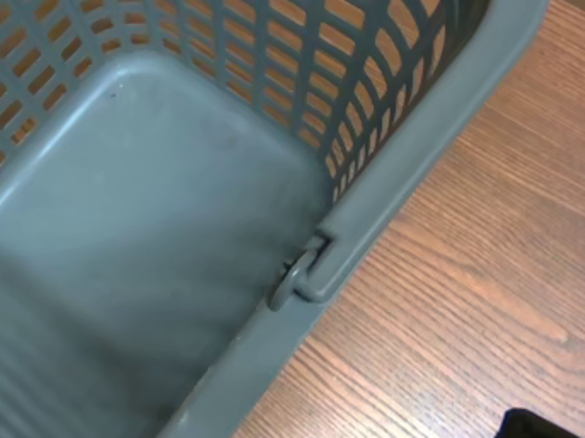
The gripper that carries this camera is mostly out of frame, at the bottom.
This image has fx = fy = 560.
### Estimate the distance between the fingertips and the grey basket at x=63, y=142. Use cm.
Looks like 40.0 cm.

